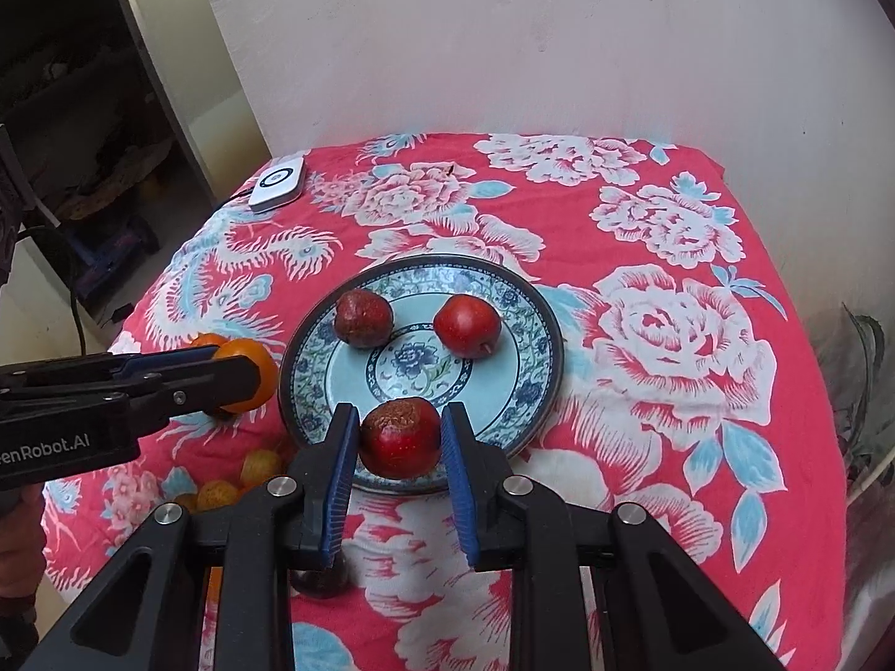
If a tool sweeps the wrinkled dark red fruit seen at (399, 435) rightward in the camera image, does the wrinkled dark red fruit seen at (399, 435) get closer to the orange seen at (254, 350)?

No.

Is a leftward move in the image the correct choice for getting from the red apple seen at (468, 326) to the orange seen at (254, 350)?

Yes.

Suppose a depth-based mist overlay is applied to the picture. Which of the wrinkled dark red fruit seen at (399, 435) or the red apple would be hidden less by the mist?

The wrinkled dark red fruit.

